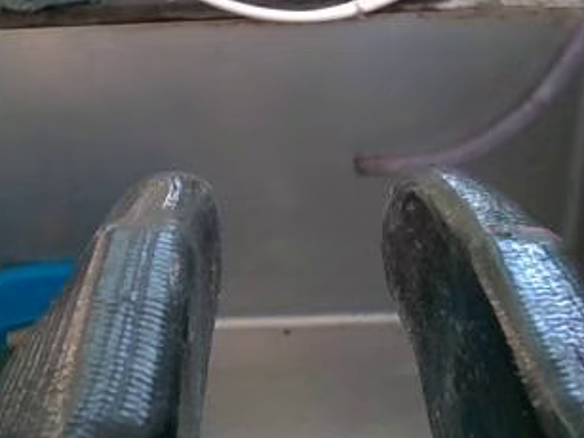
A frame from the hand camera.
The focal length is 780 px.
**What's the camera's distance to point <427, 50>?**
approx. 448 millimeters

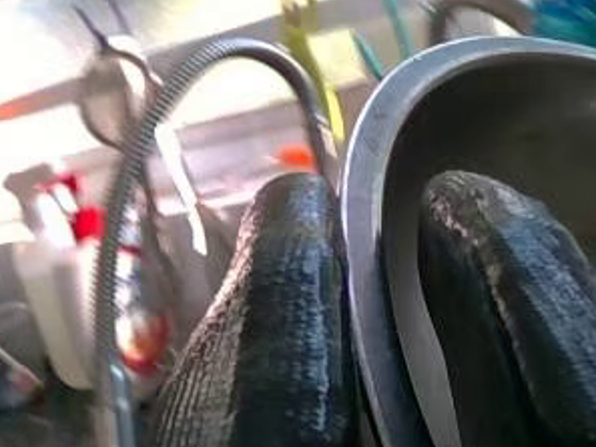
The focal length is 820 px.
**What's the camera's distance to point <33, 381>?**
approx. 756 millimeters

